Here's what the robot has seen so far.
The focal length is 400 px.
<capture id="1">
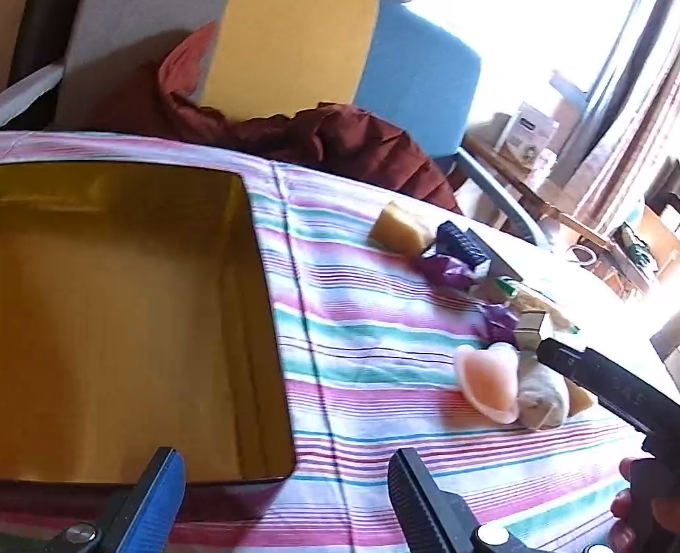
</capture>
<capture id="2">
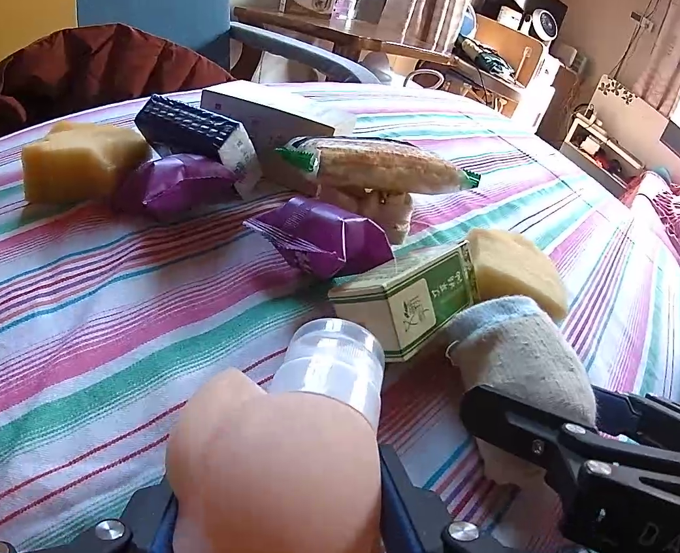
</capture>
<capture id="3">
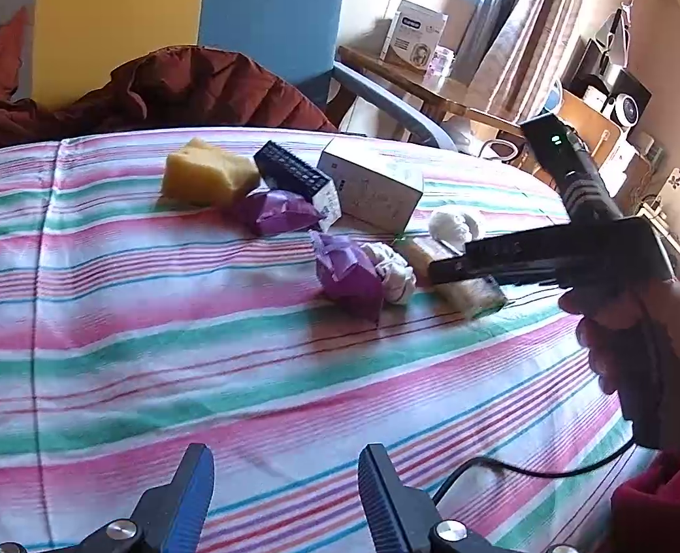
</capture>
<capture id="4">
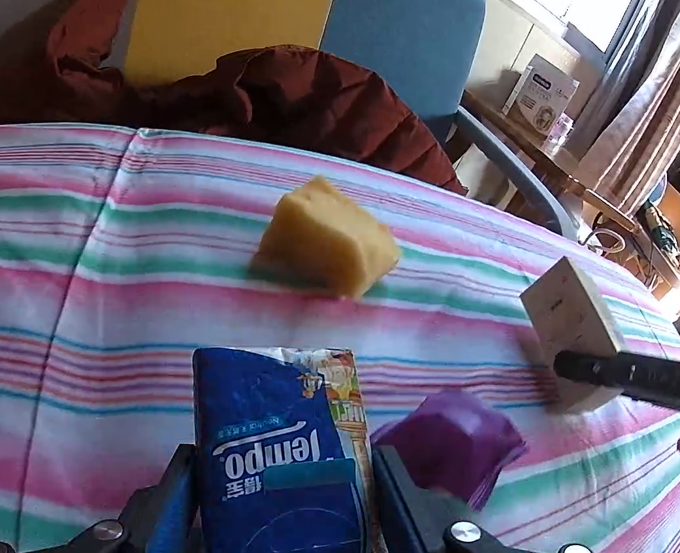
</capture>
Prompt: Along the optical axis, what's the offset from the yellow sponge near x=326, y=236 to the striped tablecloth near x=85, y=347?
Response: -66mm

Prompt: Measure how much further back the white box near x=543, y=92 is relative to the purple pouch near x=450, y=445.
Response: 847mm

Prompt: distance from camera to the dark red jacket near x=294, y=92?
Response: 465mm

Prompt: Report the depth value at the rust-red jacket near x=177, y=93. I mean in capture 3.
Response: 528mm

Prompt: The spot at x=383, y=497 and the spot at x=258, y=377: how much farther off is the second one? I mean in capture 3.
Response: 116mm

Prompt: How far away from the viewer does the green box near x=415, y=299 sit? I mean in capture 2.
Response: 155mm

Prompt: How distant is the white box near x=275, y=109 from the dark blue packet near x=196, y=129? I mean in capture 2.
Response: 57mm

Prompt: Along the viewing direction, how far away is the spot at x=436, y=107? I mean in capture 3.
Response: 977mm

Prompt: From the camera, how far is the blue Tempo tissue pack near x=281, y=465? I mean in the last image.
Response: 91mm

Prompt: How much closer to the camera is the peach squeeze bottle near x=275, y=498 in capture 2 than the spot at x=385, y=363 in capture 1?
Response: 219mm

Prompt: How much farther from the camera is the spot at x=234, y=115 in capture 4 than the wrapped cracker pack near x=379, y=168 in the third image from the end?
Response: 263mm

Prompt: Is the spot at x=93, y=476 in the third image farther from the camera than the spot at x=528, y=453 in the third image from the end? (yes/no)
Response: yes

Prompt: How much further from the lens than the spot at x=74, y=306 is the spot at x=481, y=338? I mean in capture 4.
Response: 102mm

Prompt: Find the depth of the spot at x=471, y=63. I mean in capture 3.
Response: 1500mm

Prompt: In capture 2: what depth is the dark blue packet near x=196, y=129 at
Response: 198mm

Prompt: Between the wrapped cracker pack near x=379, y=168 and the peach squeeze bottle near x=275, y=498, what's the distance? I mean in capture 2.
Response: 171mm

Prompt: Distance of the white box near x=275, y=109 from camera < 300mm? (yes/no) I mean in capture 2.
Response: yes

